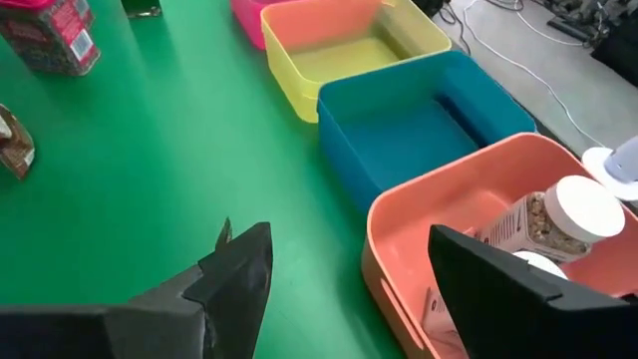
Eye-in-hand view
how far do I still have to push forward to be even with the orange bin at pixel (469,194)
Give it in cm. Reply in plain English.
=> It's 20.4 cm.
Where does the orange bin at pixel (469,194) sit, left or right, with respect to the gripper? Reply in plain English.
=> Looks like right.
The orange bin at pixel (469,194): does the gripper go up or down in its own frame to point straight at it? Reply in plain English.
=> Go down.
